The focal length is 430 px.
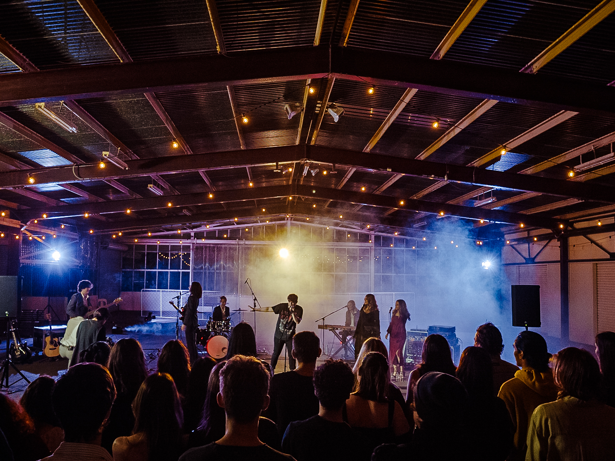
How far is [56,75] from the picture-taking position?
4.65 metres

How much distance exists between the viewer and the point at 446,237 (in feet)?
55.1

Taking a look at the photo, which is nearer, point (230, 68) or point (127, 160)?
point (230, 68)

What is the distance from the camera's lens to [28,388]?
8.16 ft

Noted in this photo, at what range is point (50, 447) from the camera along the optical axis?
7.86ft

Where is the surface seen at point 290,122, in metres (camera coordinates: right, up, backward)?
(-0.30, 1.89, -7.51)

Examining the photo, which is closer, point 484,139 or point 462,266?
point 484,139

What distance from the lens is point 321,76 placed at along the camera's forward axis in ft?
16.7

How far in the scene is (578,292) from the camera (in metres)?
13.6

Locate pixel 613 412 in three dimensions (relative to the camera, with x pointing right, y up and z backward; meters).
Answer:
(1.68, -1.01, -2.47)

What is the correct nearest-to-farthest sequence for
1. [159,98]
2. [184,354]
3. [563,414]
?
1. [563,414]
2. [184,354]
3. [159,98]

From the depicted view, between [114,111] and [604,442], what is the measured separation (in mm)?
6318

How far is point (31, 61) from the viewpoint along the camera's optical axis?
4513mm

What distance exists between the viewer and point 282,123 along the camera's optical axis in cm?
747

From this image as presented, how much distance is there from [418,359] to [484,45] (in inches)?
307

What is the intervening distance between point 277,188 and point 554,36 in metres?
8.14

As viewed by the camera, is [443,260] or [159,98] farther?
[443,260]

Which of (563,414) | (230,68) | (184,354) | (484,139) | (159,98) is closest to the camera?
(563,414)

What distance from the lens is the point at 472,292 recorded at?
1752 centimetres

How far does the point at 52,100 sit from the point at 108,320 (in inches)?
503

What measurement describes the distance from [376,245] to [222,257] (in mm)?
5882

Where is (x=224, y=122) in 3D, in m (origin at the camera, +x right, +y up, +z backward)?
(-1.36, 1.76, -6.96)

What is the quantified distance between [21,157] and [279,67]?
5.52 m
